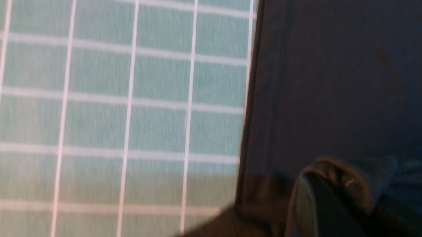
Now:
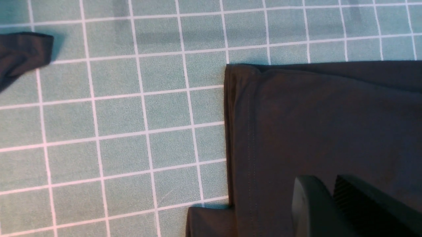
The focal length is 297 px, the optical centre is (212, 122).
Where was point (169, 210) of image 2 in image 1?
[205, 112]
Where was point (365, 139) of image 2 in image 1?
out of view
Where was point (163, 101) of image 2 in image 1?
out of view
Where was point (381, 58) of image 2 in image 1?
out of view
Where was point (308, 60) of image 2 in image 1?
out of view
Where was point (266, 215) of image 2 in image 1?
[322, 143]
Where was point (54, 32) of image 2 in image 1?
out of view
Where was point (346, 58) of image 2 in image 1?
out of view
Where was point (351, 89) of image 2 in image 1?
out of view
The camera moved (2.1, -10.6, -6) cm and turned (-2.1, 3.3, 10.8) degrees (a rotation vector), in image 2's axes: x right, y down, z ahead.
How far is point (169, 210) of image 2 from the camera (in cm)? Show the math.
Same point in image 1: (205, 112)
Lens distortion: small
Without the rotation = (205, 112) rotated by (2.1, -3.3, -10.8) degrees = (185, 104)
Shift in y = 104 - 210 = -106 px
Pixels from centre = 104 - 122 = -18 px
Depth = (focal length * move down - pixels from centre * move ahead) / shift = (297 * (-10.6) - (-18) * (-6)) / (-106) = (-3148.2 - 108) / (-106) = -3256.2 / (-106) = 30.7 cm
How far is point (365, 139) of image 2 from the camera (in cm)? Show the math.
Same point in image 1: out of view, so can't triangulate
Depth ≈ 34.8 cm
